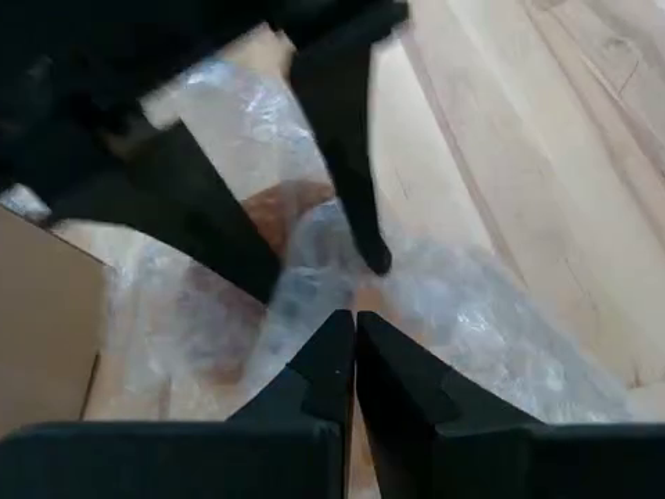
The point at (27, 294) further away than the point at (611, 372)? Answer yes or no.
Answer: Yes
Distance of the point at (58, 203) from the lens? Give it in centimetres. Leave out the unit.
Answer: 11.6
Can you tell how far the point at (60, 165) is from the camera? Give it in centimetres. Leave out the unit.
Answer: 10.8
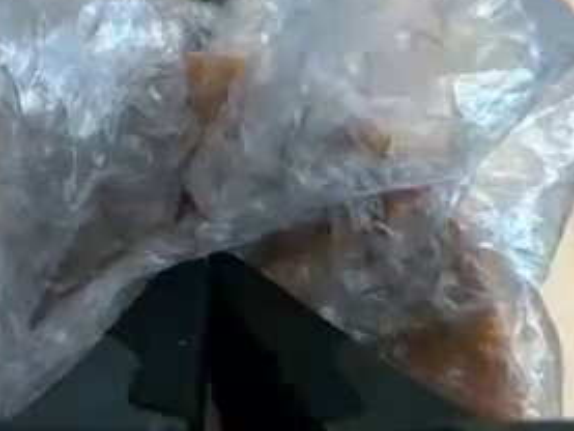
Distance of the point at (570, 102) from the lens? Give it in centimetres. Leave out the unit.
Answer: 11.7
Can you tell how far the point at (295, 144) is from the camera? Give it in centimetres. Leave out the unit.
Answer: 10.1
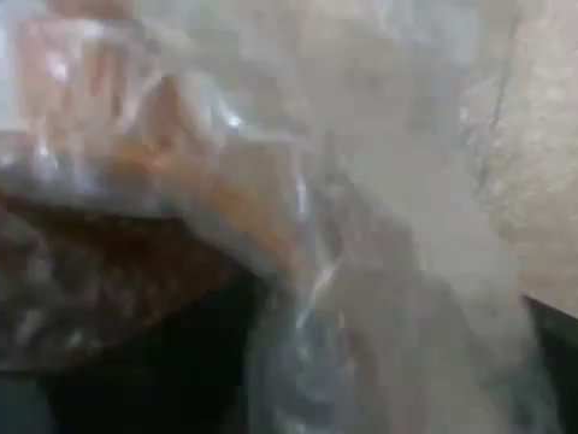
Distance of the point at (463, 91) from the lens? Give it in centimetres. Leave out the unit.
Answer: 15.0
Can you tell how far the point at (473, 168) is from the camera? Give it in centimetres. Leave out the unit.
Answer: 15.0
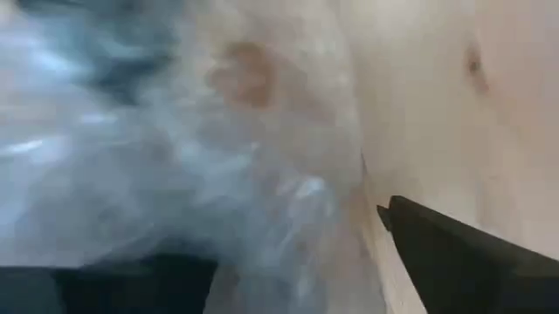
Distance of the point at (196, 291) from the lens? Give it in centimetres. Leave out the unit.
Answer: 7.8
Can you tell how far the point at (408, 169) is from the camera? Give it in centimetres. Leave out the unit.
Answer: 16.0
